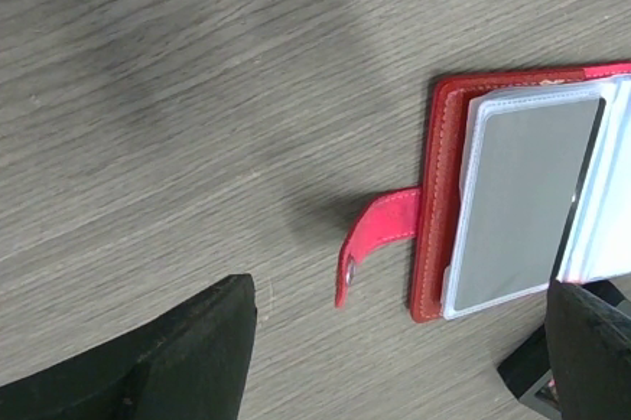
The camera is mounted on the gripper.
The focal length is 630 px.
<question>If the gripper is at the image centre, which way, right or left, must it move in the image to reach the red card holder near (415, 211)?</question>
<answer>right</answer>
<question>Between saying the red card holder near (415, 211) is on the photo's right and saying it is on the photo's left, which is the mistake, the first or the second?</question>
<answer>the second</answer>
